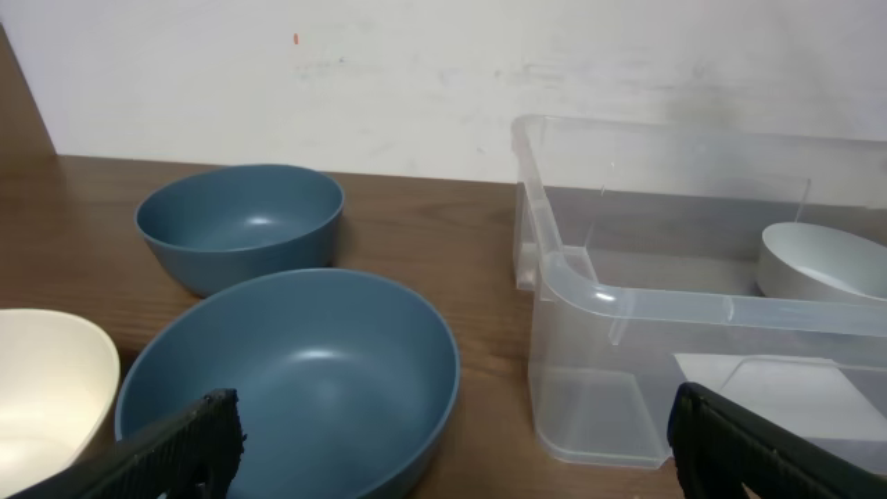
**By how much should the gripper move forward to bring its tips level with the blue bowl @ (x=239, y=223), in centimeters?**
35.6 cm along the approach axis.

**What side-to-side motion aligns the claw with the blue bowl @ (x=239, y=223), in centimeters?**
21.4 cm to the left, roughly.

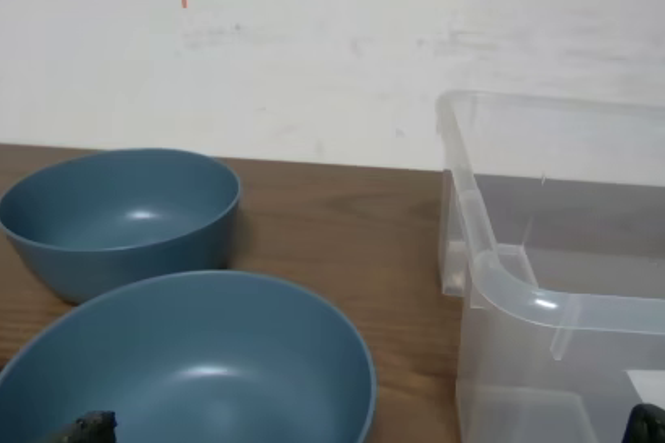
**By how much should the gripper move forward to bring its tips level with the blue bowl @ (x=117, y=218), in centimeters?**
35.6 cm along the approach axis.

**What side-to-side motion aligns the claw with the blue bowl @ (x=117, y=218), in centimeters?**
21.5 cm to the left, roughly.

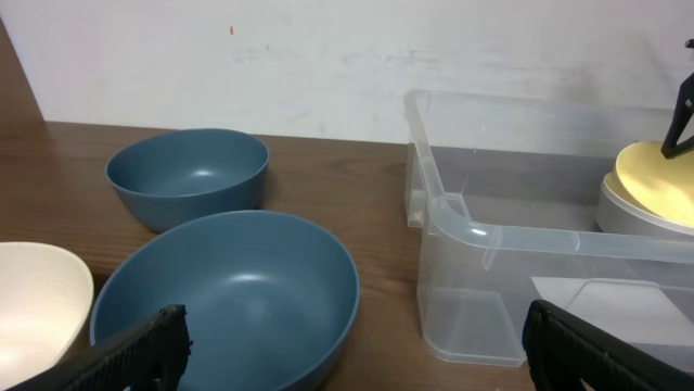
**By how much should the gripper move forward to bring its tips level with the blue bowl @ (x=187, y=175), in centimeters?**
35.4 cm along the approach axis.

**What side-to-side motion aligns the claw with the blue bowl @ (x=187, y=175), in centimeters?**
21.4 cm to the left, roughly.

